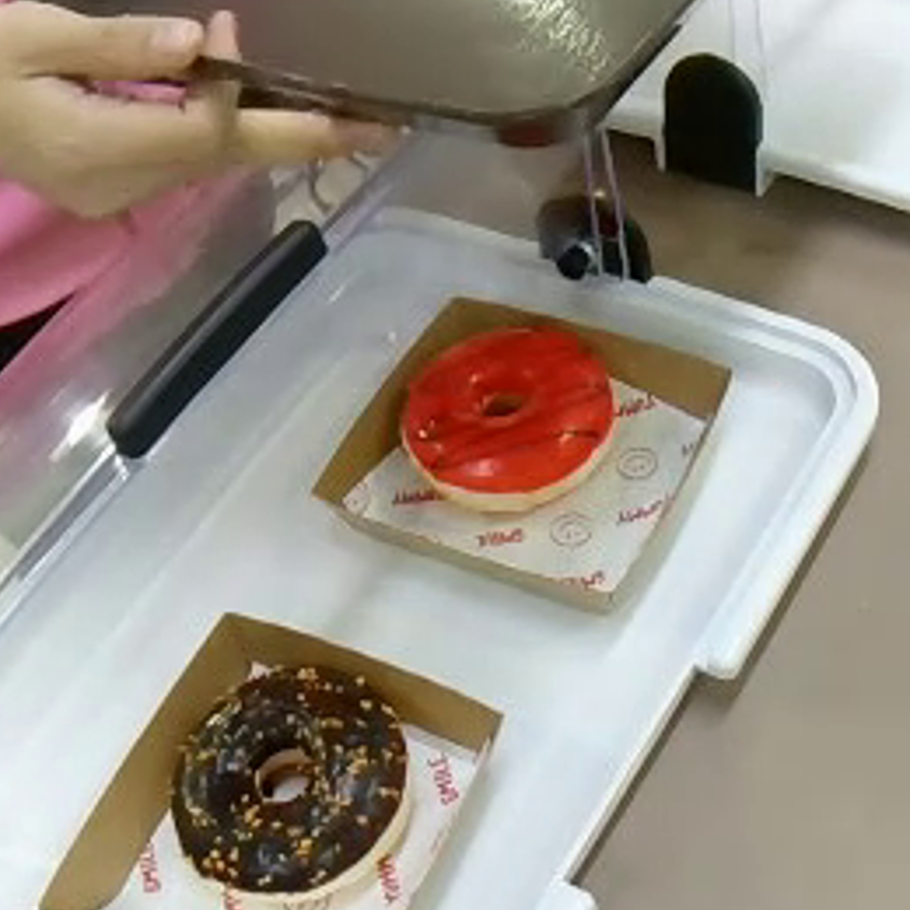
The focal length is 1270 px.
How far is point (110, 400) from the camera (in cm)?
35.6
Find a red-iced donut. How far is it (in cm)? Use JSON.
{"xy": [509, 418], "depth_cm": 53.1}
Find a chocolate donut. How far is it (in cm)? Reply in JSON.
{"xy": [292, 771], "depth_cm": 46.1}
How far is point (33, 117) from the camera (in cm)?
37.7
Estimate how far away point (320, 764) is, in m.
0.460
